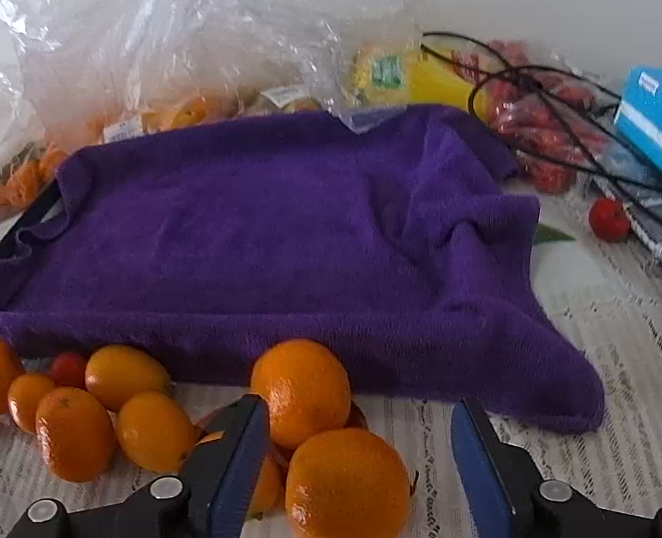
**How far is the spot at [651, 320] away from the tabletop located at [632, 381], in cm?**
4.1 centimetres

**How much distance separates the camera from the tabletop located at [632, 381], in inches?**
6.1 inches

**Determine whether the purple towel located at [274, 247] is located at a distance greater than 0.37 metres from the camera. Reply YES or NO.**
NO

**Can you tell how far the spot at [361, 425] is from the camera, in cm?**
16.5 centimetres

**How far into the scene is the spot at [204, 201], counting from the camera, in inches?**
11.9 inches

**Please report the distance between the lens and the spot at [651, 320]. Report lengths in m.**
0.174 metres

